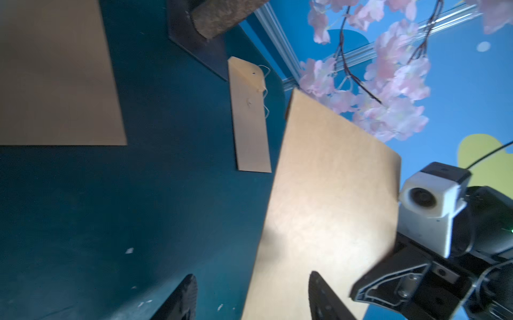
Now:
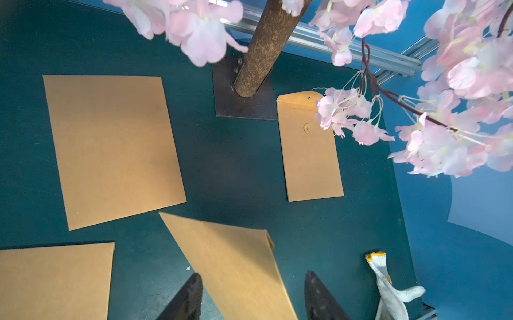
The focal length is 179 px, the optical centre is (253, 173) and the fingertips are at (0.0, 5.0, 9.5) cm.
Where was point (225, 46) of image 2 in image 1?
out of view
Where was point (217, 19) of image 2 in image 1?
out of view
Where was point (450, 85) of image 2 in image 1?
[392, 81]
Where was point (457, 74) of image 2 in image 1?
[399, 74]
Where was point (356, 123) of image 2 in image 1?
[335, 92]
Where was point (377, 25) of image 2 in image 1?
[371, 16]
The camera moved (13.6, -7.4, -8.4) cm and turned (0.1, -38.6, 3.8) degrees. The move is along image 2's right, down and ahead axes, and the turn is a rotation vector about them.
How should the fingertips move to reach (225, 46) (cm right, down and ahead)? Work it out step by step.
Match in image 1: out of view, so can't triangulate
Depth by eye ≈ 9.2 cm
Right of the camera ≈ -1.4 cm
Down from the camera ≈ -6.2 cm
From the fingertips = (right, down, depth) - fingertips = (-1.4, -6.2, 9.2) - (0.0, 5.0, 9.5) = (-1.4, -11.2, -0.3) cm
Would the fingertips close on that exact spot? no
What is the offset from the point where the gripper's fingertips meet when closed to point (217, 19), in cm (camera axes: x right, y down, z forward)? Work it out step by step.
Match in image 1: out of view, so can't triangulate
Depth by eye ≈ 9.1 cm
Right of the camera ≈ -1.8 cm
Down from the camera ≈ -7.4 cm
From the fingertips = (right, down, depth) - fingertips = (-1.8, -7.4, 9.1) - (0.0, 5.0, 9.5) = (-1.8, -12.4, -0.4) cm
Would the fingertips close on that exact spot? no
